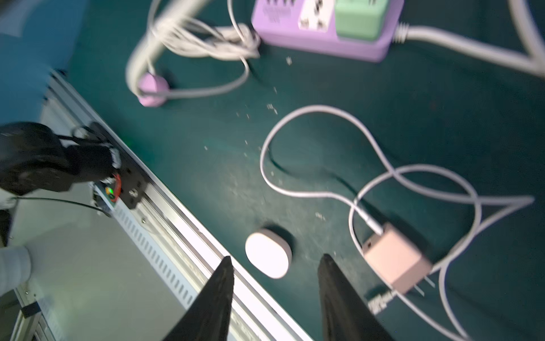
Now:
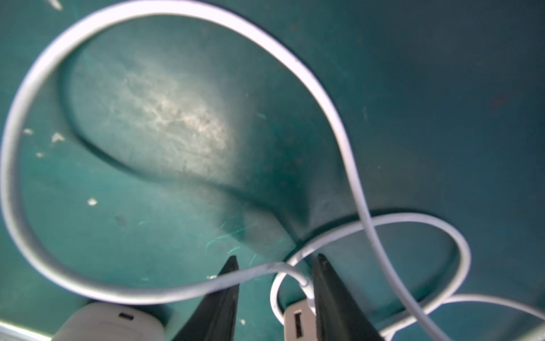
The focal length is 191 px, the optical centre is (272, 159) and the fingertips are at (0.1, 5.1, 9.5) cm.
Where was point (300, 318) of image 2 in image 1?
[370, 244]
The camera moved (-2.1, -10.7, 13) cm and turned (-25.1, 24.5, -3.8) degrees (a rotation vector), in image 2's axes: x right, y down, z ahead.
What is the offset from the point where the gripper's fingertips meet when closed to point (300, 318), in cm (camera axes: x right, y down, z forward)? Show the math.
Match in image 1: (370, 244)
Lens distortion: small
With the camera's turn undone = (370, 244) rotated by (25.1, -24.5, 3.8) degrees = (274, 153)
Shift in y = 153 − 318 = -165 px
Pixels from centre = 153 − 159 = -6 px
Depth = (focal length × move down − pixels from centre × move ahead) ÷ shift = (191 × (-10.7) − (-6) × 13) ÷ (-165) = (-2043.7 − (-78)) ÷ (-165) = -1965.7 ÷ (-165) = 11.9 cm
Right of the camera ≈ 1.7 cm
Down from the camera ≈ 9.2 cm
Offset = (right, down, depth) − fingertips = (1.7, 9.2, 11.9) − (0.1, 5.1, 9.5) = (1.6, 4.1, 2.4) cm
Between the fingers? no
